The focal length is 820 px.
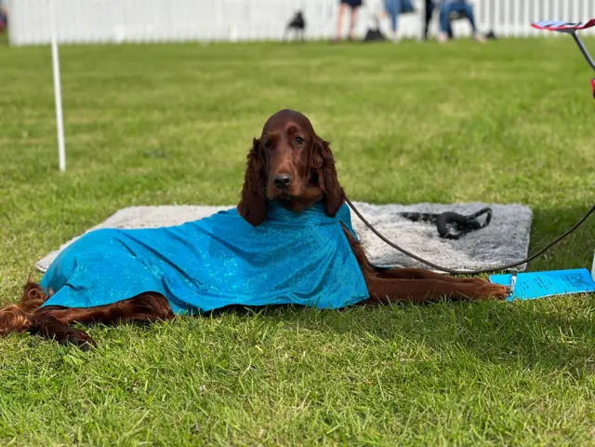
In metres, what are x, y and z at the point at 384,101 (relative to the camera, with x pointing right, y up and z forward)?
(1.14, 1.60, 10.70)

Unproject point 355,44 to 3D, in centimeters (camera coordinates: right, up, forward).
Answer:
(140, 430, 1959)

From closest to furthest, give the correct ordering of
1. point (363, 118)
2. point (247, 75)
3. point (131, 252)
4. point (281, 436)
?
point (281, 436), point (131, 252), point (363, 118), point (247, 75)

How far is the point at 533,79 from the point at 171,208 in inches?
290

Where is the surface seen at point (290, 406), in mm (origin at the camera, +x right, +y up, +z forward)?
(-25, -666, 2975)

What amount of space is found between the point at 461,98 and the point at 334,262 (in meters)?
7.02

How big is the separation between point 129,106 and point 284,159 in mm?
7911

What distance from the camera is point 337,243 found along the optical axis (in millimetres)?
3977

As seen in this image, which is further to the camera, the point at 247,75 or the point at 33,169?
the point at 247,75

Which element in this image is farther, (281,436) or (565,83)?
(565,83)

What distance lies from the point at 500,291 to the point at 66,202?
12.3ft

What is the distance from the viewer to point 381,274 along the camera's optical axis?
422 centimetres

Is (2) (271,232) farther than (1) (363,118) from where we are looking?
No

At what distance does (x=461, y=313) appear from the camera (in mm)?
3748

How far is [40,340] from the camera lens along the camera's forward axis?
3662 millimetres

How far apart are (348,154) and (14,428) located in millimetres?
5340

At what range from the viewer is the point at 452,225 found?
516cm

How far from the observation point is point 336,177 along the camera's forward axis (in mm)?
3990

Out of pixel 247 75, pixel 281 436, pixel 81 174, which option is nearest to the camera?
pixel 281 436

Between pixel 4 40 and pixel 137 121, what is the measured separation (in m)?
20.2

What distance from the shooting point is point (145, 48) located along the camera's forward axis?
67.7 feet

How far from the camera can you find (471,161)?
721 centimetres

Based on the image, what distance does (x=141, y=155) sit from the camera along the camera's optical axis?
26.5 ft
